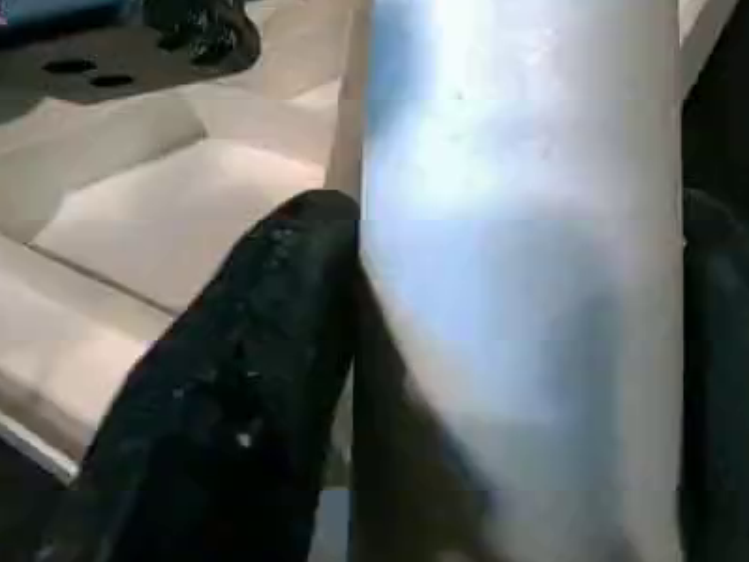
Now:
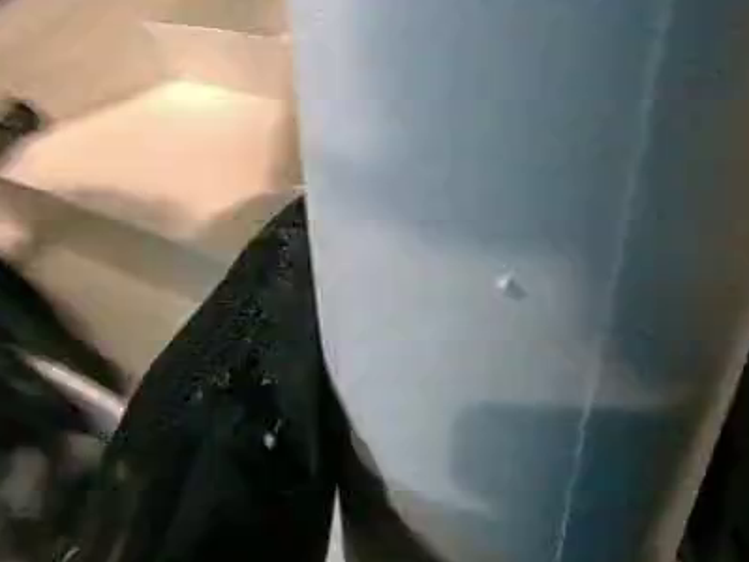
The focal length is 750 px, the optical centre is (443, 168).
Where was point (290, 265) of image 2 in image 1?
on the gripper
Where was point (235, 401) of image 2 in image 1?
on the gripper
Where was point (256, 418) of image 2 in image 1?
on the gripper
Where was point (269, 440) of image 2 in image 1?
on the gripper
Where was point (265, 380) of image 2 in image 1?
on the gripper
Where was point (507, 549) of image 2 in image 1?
out of view
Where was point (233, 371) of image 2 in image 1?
on the gripper
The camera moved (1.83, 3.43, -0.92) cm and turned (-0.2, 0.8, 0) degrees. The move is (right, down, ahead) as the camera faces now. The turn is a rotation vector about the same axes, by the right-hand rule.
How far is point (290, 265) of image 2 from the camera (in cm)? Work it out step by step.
Match in image 1: it moves with the camera, so can't triangulate
Depth by eye: about 7.8 cm
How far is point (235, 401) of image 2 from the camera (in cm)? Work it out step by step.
Match in image 1: it moves with the camera, so can't triangulate
Depth by eye: about 6.3 cm
